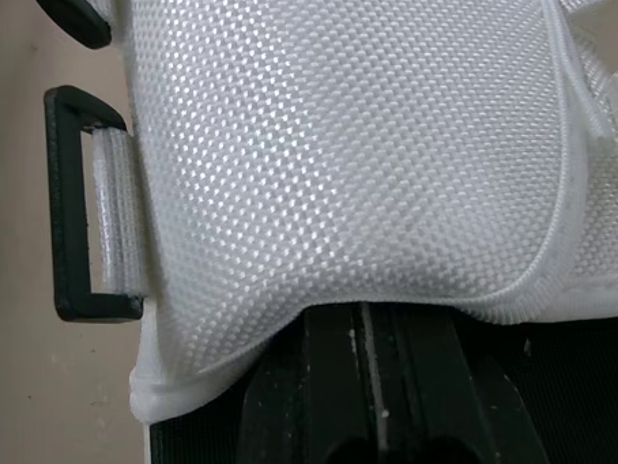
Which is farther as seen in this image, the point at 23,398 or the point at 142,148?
the point at 23,398

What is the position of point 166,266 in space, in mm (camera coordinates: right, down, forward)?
(-21, 5, 79)

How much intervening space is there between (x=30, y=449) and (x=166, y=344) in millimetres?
59

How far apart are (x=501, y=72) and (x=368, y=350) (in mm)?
50

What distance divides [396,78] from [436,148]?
0.47 inches

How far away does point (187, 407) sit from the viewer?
85 mm

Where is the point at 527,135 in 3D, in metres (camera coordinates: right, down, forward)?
(0.032, -0.014, 0.078)

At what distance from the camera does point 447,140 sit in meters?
0.07

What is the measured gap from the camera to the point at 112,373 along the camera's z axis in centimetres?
12.0

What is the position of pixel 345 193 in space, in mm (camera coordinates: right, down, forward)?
(4, -5, 65)

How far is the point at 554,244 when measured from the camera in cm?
7.4

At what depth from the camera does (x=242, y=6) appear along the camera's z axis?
7.9 centimetres

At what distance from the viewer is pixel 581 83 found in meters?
0.09

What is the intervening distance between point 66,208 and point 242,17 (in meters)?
0.04

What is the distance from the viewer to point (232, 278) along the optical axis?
68 mm

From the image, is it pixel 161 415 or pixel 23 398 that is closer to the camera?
pixel 161 415

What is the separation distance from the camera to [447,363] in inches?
2.38

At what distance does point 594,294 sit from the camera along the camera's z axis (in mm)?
86

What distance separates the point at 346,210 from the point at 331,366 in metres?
0.02

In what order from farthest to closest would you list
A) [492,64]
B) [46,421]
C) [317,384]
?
1. [46,421]
2. [492,64]
3. [317,384]

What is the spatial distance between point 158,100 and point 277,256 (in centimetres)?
3.5

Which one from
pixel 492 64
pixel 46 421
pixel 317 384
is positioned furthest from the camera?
pixel 46 421
